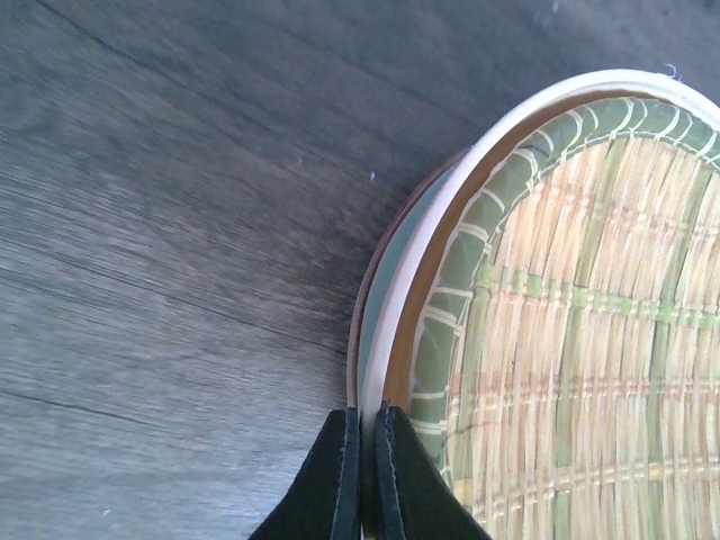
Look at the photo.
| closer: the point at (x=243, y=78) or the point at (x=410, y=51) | The point at (x=243, y=78) |
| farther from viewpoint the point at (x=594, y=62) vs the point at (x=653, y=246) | The point at (x=594, y=62) |
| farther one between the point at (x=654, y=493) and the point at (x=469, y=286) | The point at (x=654, y=493) |
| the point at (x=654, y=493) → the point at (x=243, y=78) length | 8.0 inches |
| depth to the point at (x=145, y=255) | 5.9 inches |
